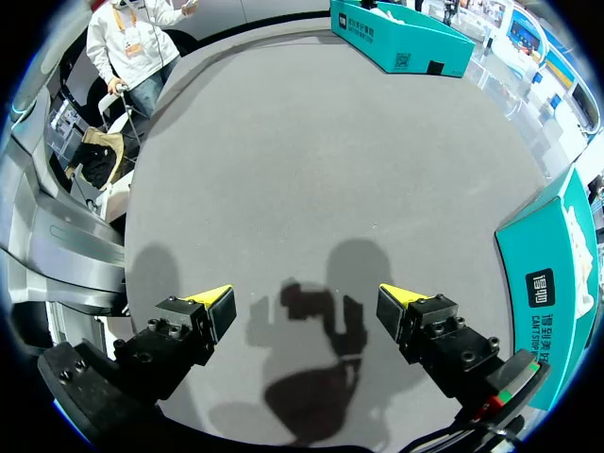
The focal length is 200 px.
The spot at pixel [267, 221] sits 24.9 cm from the camera.
Between the spot at pixel [327, 357] and the spot at pixel [394, 199], the object deeper in the scene is the spot at pixel [394, 199].
Of the spot at pixel [200, 74] and the spot at pixel [380, 216], the more distant from the viewpoint is the spot at pixel [200, 74].
The depth of the spot at pixel [434, 299] is 7.3 cm.
The spot at pixel [215, 360] sits 18.9 cm from the camera.
